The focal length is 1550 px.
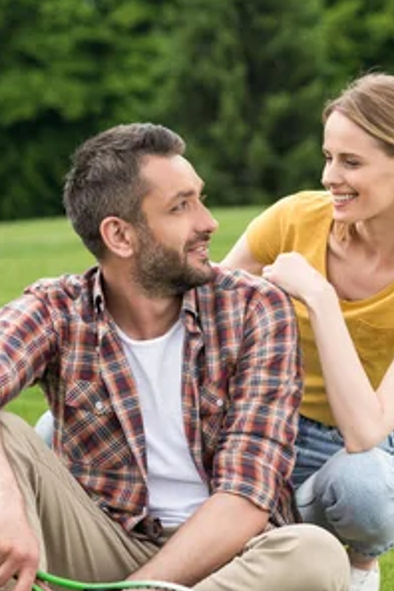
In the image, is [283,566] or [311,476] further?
[311,476]

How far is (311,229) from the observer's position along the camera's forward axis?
5509mm

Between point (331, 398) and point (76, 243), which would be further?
point (76, 243)

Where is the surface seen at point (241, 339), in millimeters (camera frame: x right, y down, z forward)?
(138, 135, 4794)

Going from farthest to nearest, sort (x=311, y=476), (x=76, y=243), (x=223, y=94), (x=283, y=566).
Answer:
1. (x=223, y=94)
2. (x=76, y=243)
3. (x=311, y=476)
4. (x=283, y=566)

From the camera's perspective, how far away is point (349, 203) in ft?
17.1

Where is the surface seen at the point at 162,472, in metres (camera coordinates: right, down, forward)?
(-0.11, 0.55, 4.86)

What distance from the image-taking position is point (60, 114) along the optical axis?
52.7 metres

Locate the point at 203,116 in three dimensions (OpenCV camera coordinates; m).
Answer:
(0.22, -5.82, 50.21)

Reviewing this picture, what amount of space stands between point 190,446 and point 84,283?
607 mm

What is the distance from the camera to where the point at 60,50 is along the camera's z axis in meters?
51.1

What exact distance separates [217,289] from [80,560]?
3.03ft

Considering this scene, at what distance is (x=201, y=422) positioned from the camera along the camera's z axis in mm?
4801

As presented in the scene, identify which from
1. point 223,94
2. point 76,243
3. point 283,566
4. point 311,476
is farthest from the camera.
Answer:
point 223,94

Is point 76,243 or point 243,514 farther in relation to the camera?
point 76,243

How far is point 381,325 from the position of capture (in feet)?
17.4

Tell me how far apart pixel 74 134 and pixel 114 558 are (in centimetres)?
4939

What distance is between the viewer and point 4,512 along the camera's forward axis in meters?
4.14

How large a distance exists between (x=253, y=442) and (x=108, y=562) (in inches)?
22.4

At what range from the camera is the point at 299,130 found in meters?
49.1

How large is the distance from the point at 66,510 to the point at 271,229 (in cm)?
143

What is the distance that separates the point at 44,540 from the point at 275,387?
2.72 feet

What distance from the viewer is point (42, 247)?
22.6 meters
